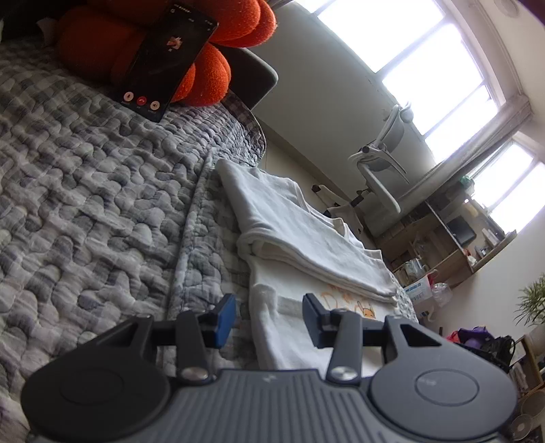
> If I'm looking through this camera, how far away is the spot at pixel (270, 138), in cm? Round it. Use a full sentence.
Relative to the camera, the spot at pixel (270, 138) sits at a depth of 210 centimetres.
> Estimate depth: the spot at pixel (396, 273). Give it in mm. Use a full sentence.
The spot at pixel (396, 273) has a depth from the camera of 2094 millimetres.
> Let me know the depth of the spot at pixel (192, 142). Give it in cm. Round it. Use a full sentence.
The spot at pixel (192, 142) has a depth from the camera of 32 centimetres.
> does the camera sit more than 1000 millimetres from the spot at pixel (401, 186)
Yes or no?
Yes.
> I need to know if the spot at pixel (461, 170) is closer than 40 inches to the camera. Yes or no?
No.
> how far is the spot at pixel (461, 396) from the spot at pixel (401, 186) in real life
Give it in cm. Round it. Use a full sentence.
Measured in 3D, the distance from the spot at pixel (401, 186) to the spot at pixel (461, 396) is 266 centimetres.
